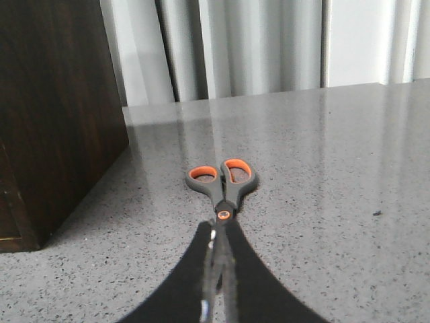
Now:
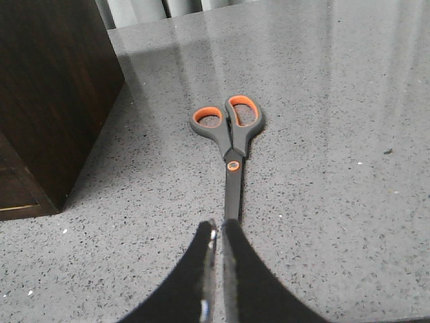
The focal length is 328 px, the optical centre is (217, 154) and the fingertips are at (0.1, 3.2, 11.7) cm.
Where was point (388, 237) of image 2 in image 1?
[379, 289]
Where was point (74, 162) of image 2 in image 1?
[66, 201]
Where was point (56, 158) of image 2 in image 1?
[49, 193]
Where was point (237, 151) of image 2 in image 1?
[229, 203]
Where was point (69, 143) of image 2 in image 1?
[65, 183]
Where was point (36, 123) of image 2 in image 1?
[39, 155]
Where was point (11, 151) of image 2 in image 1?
[9, 172]
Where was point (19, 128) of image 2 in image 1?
[22, 154]
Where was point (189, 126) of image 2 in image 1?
[184, 182]
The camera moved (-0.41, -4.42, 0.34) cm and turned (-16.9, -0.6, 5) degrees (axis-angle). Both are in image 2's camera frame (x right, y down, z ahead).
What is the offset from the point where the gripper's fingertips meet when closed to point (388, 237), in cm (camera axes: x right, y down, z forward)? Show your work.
Same point in image 1: (379, 289)
Lens distortion: small
With the camera's turn undone = (379, 289) rotated by (16.9, 0.6, -5) degrees = (379, 172)
Disparity in y = 172 - 237 = -65 px
Pixels from centre = 172 - 154 = 18 px
Depth = (focal length * move down - pixels from centre * move ahead) / disparity = (328 * (-4.42) - 18 * 0.34) / (-65) = (-1449.76 - 6.12) / (-65) = -1455.88 / (-65) = 22.4 cm
Right of the camera: about 11.5 cm
Down from the camera: about 5.6 cm
Offset = (right, down, depth) - fingertips = (11.5, 5.6, 22.4) - (0.1, 3.2, 11.7) = (11.4, 2.4, 10.7) cm
Would closing now pinch that exact spot? no
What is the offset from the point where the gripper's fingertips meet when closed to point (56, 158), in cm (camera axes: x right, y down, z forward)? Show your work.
Same point in image 1: (49, 193)
Lens distortion: small
With the camera's turn undone = (49, 193) rotated by (16.9, 0.6, -5) degrees = (53, 110)
Disparity in y = 110 - 158 = -48 px
Pixels from centre = 110 - 154 = -44 px
Depth = (focal length * move down - pixels from centre * move ahead) / disparity = (328 * (-4.42) - (-44) * 0.34) / (-48) = (-1449.76 - (-14.96)) / (-48) = -1434.8 / (-48) = 29.9 cm
Right of the camera = (x - centre x) * depth / focal length = (56 - 217) * 29.9 / 328 = -14.7 cm
Down from the camera = (y - centre y) * depth / focal length = (158 - 154) * 29.9 / 328 = 0.4 cm
Offset = (right, down, depth) - fingertips = (-14.7, 0.4, 29.9) - (0.1, 3.2, 11.7) = (-14.8, -2.8, 18.2) cm
Would closing now pinch that exact spot? no
